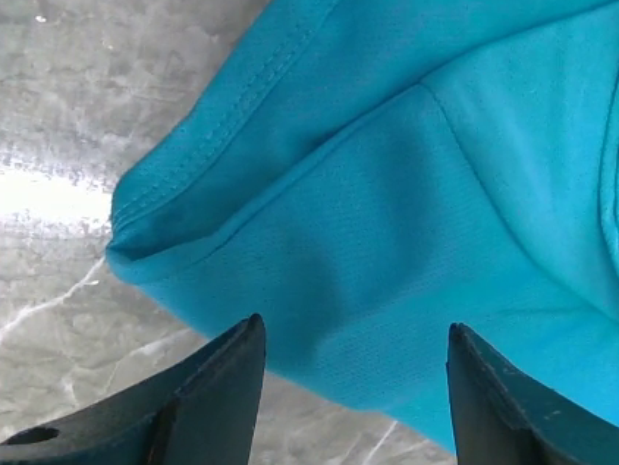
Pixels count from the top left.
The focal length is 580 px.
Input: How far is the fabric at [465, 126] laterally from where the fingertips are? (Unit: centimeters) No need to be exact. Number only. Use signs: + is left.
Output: -3
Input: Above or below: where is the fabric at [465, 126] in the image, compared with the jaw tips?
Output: above
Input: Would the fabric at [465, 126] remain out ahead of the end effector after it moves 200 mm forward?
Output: no
